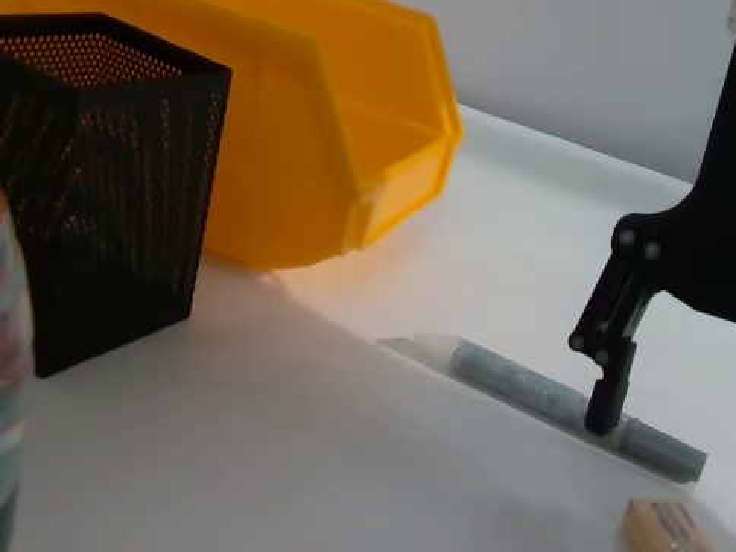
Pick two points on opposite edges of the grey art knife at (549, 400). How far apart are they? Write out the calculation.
Actual size ≈ 13.5 cm
Edges: (414, 337), (700, 472)
Apparent size = sqrt((700 - 414)^2 + (472 - 337)^2) = 316 px
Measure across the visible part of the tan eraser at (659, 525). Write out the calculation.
Actual size ≈ 2.6 cm
Edges: (621, 525), (697, 525)
Apparent size = 697 - 621 = 76 px
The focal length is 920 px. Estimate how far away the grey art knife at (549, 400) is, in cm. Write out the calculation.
Depth = focal length * actual size / apparent size = 920 * 13.5 / 316 = 39.3 cm
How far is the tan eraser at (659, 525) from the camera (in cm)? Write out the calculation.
Depth = focal length * actual size / apparent size = 920 * 2.6 / 76 = 31.5 cm
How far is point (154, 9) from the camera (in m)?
0.405
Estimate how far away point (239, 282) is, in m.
0.427
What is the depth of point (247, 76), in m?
0.403
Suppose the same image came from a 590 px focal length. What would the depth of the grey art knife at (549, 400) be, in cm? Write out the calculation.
Depth = focal length * actual size / apparent size = 590 * 13.5 / 316 = 25.2 cm
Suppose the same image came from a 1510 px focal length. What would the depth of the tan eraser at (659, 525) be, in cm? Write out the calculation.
Depth = focal length * actual size / apparent size = 1510 * 2.6 / 76 = 51.7 cm
